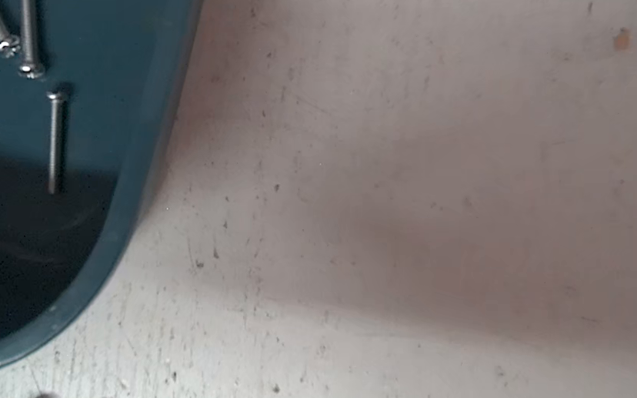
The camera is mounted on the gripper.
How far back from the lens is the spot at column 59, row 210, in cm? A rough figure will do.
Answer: 17 cm
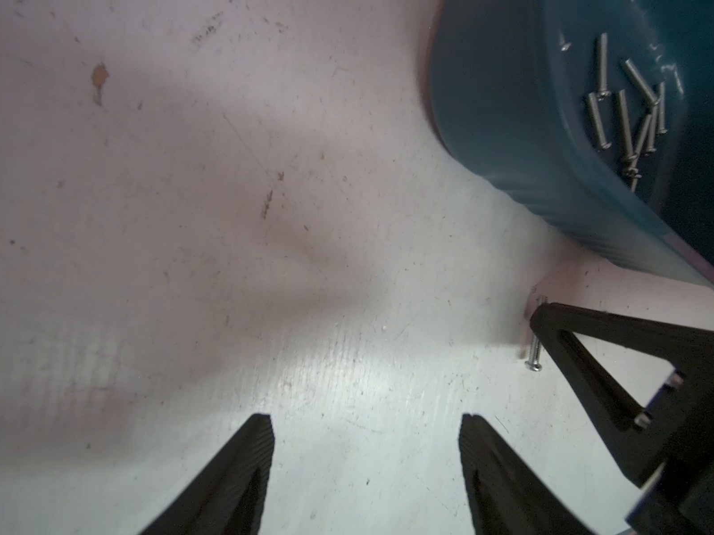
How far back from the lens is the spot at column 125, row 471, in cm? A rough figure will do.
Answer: 11 cm
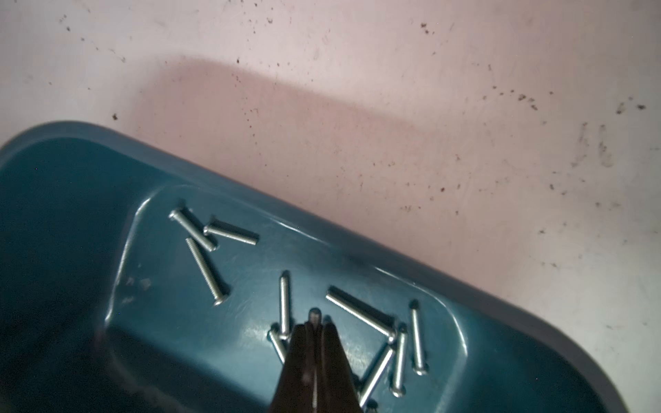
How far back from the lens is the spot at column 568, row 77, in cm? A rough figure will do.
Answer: 12 cm
